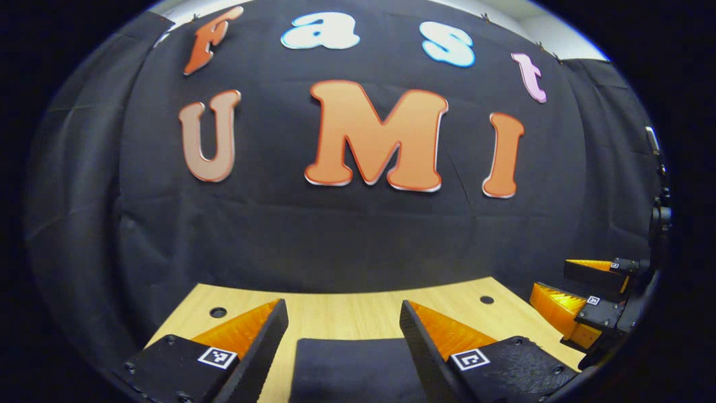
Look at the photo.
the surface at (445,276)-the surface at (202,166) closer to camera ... the surface at (202,166)
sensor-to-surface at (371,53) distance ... 18.8 in
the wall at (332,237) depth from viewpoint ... 23.2 in
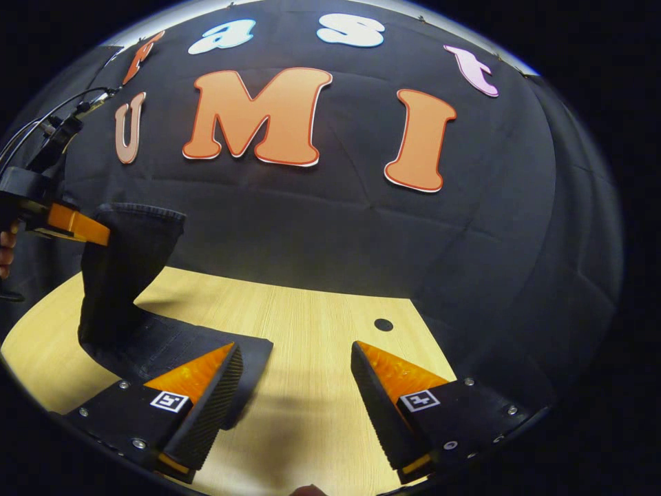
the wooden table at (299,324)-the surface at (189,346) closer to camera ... the surface at (189,346)
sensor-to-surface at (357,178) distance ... 20.1 in
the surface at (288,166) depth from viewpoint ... 19.1 in
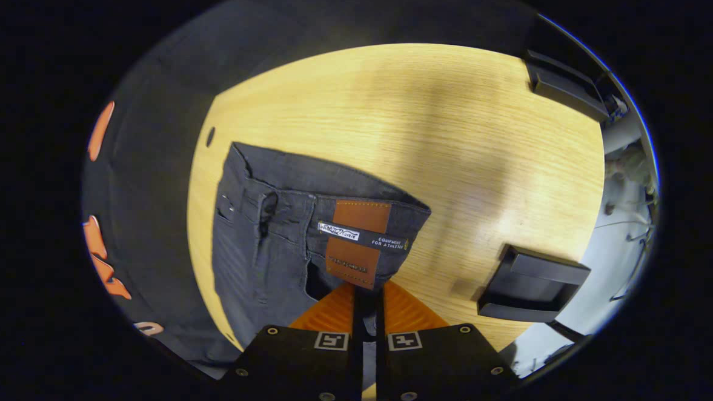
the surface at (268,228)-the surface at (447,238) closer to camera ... the surface at (447,238)
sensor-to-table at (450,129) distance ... 4.9 in
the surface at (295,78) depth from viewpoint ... 8.2 in
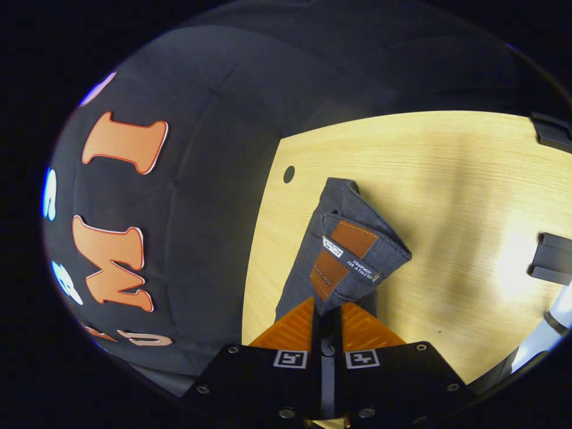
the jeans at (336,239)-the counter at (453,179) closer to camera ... the jeans
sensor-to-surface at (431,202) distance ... 7.9 in
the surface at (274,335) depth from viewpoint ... 3.4 in
